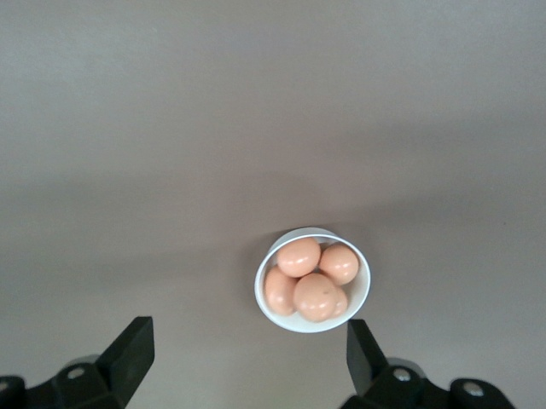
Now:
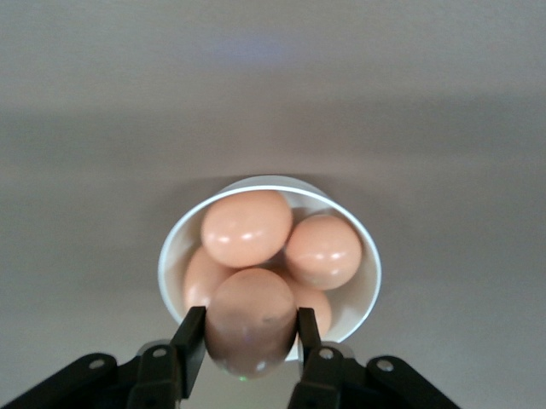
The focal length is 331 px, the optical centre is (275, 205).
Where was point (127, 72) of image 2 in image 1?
[230, 185]
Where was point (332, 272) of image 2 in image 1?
[345, 274]
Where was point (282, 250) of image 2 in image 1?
[317, 267]
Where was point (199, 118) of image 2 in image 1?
[266, 203]
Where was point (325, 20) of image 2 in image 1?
[326, 152]
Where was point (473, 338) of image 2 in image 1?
[433, 310]
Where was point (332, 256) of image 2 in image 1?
[343, 266]
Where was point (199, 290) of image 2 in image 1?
[275, 294]
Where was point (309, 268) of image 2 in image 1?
[333, 273]
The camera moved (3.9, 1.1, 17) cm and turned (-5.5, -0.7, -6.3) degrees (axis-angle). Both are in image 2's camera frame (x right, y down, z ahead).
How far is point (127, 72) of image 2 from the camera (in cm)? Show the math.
Match in image 1: (230, 185)
Lens distortion: small
With the camera's turn undone = (230, 185) rotated by (5.5, 0.7, 6.3) degrees = (238, 148)
Shift in x = 238 − 127 = 111 px
Pixels from centre = 238 − 275 = -37 px
Depth = (focal length × move right − pixels from centre × move ahead) / shift = (331 × 3.9 − (-37) × 17) / 111 = (1290.9 − (-629)) / 111 = 1919.9 / 111 = 17.3 cm
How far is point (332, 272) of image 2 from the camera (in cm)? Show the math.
Match in image 1: (345, 274)
Lens distortion: small
With the camera's turn undone = (345, 274) rotated by (5.5, 0.7, 6.3) degrees = (342, 249)
Shift in y = 249 − 272 = -23 px
Pixels from centre = 249 − 205 = 44 px
Depth = (focal length × move down − pixels from centre × move ahead) / shift = (331 × 1.1 − 44 × 17) / (-23) = (364.1 − 748) / (-23) = -383.9 / (-23) = 16.7 cm
